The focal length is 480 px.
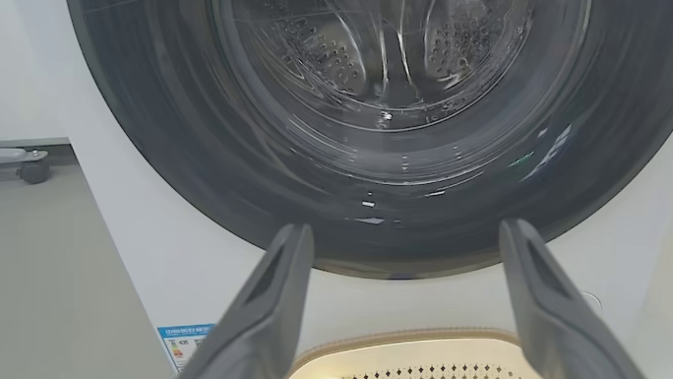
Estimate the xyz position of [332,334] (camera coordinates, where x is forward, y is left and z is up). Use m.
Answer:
(0.572, 0.004, -0.172)

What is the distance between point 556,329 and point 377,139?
0.412 m

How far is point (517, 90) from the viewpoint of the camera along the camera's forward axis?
43.5cm

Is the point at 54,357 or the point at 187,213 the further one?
the point at 54,357

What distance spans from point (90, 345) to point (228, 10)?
573 mm

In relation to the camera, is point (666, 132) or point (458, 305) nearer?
point (666, 132)

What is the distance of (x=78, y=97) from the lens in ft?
1.384

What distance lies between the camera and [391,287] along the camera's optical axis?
0.536 metres

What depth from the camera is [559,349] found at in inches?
2.84

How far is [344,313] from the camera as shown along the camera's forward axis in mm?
556

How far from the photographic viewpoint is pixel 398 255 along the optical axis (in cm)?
45.3

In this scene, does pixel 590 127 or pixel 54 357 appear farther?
pixel 54 357

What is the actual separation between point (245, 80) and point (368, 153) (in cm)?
13.3

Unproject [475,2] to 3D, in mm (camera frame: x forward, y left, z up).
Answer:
(420, -125, 169)

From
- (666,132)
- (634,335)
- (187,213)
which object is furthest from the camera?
(634,335)

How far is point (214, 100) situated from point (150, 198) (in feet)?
0.409

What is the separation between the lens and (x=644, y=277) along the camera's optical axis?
0.531 meters

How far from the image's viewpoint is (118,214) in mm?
488

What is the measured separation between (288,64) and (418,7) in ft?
0.426

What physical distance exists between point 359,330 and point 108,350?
39.7 cm

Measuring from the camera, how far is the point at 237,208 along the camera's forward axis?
1.468ft

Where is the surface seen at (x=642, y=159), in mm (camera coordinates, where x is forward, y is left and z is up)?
(383, -263, 25)

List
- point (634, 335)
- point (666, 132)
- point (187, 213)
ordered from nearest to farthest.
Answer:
point (666, 132)
point (187, 213)
point (634, 335)
